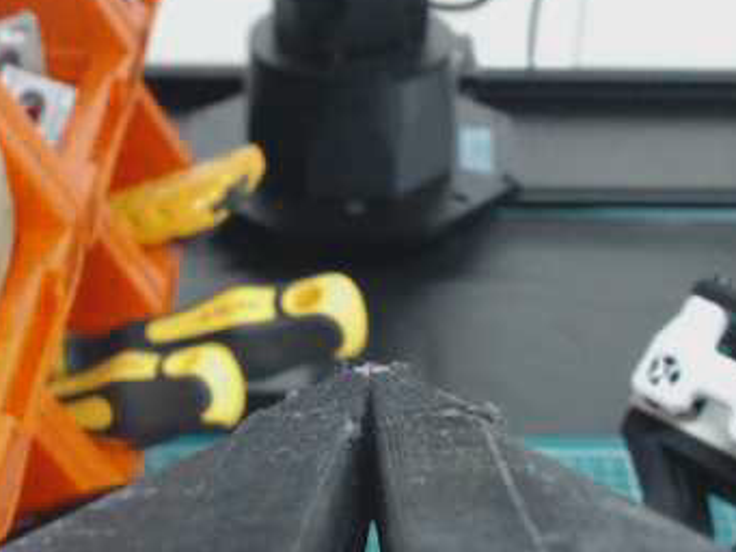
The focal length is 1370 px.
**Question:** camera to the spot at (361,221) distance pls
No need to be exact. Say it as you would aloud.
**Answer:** seventy-five centimetres

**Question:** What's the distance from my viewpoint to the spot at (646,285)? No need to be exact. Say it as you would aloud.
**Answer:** seventy-four centimetres

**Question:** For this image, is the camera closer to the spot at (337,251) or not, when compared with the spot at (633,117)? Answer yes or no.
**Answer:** yes

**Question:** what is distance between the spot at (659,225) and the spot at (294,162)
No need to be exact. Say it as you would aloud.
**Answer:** twenty-two centimetres

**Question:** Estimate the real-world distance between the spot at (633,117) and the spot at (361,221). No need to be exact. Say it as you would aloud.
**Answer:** twenty-seven centimetres

